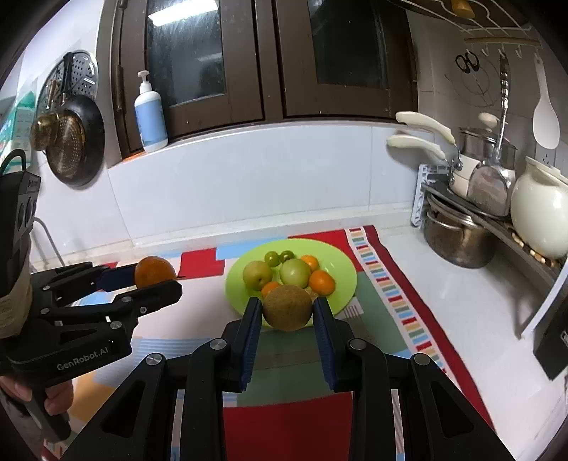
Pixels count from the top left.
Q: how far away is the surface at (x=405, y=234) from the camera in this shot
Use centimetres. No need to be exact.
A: 48 cm.
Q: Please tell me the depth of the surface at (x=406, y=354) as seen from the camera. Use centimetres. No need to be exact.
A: Depth: 23 cm.
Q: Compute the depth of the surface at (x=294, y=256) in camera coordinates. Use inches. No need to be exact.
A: Its depth is about 16 in.
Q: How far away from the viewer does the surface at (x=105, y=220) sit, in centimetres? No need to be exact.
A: It's about 41 cm away.
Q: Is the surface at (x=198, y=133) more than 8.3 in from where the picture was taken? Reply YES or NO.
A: YES
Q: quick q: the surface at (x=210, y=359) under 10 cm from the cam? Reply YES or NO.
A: YES
